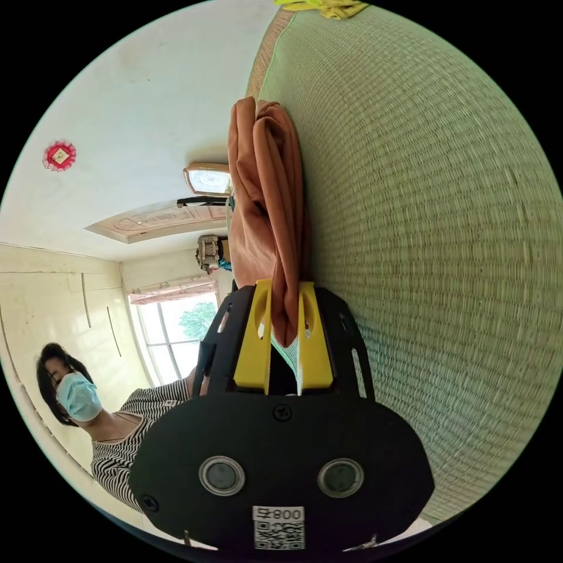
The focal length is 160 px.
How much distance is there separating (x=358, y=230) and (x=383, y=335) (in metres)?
0.078

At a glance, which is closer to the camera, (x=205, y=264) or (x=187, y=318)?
(x=205, y=264)

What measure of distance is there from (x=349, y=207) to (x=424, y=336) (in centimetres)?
10.4

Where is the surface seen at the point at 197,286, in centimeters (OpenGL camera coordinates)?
(-172.7, -2.2, -305.1)

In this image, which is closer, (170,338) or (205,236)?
(205,236)

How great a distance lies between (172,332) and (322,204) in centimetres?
414.1

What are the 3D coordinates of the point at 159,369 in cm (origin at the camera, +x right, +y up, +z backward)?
(-314.5, -214.1, -313.1)

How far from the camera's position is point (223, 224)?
2228mm

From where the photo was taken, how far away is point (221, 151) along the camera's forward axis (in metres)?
0.763

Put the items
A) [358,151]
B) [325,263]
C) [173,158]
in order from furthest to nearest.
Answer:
[173,158] > [325,263] > [358,151]

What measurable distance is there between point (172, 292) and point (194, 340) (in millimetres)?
1222

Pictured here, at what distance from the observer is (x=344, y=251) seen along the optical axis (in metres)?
0.129

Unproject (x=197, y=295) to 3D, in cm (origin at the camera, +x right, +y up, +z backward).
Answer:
(-177.3, -21.8, -315.4)

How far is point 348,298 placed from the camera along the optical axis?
0.426ft

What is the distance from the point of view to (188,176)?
2.761 feet

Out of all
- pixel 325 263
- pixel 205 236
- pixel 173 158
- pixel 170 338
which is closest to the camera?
pixel 325 263

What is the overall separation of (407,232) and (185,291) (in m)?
3.558

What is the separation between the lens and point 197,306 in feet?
10.628

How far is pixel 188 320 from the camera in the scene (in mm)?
3237

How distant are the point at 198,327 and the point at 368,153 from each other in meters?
3.914

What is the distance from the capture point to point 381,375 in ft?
0.314

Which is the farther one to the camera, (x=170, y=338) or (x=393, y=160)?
(x=170, y=338)

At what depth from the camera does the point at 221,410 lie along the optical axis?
0.043 metres
